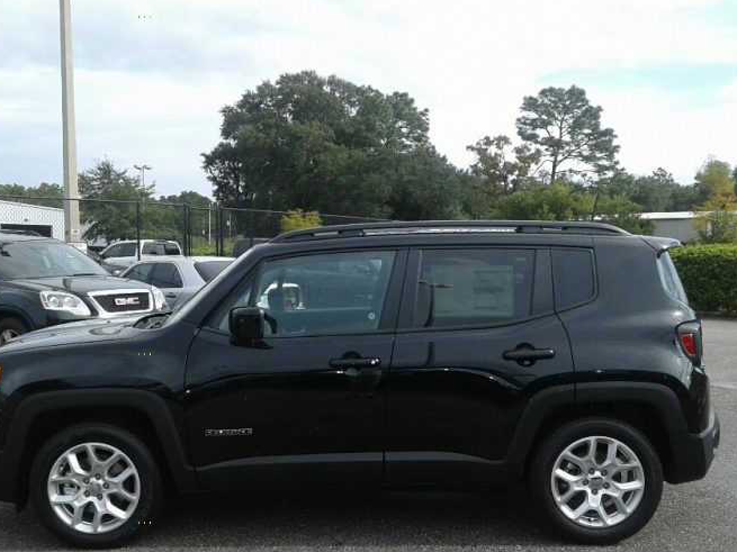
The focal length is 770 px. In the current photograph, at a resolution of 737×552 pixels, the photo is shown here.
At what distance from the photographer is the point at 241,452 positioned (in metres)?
4.22

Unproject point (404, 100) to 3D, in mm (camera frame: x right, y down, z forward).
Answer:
(3586, -17490, 77403)

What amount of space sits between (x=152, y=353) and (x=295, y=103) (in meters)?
64.5

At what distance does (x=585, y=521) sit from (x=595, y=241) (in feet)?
5.29

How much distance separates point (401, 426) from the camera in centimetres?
424

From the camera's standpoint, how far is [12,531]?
4.48m

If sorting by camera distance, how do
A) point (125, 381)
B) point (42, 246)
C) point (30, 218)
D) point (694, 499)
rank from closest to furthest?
point (125, 381), point (694, 499), point (42, 246), point (30, 218)

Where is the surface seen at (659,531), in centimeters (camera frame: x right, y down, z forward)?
(172, 151, 453)

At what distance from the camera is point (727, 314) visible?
18.4 meters

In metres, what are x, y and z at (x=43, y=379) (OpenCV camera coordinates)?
(-1.79, 0.57, 4.22)

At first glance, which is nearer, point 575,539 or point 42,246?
point 575,539

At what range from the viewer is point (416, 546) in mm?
4263

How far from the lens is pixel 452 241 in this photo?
4.49 m

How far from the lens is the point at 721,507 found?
4.93 metres

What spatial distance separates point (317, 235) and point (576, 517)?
2.19 m

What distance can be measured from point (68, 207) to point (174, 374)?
57.3ft

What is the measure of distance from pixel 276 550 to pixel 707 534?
2.50 m

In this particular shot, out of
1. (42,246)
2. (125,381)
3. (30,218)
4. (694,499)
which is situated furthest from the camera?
(30,218)

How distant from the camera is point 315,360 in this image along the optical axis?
13.9 ft

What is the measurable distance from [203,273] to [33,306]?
4277 mm

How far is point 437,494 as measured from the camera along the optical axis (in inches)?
206

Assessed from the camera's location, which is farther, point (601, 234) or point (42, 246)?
point (42, 246)
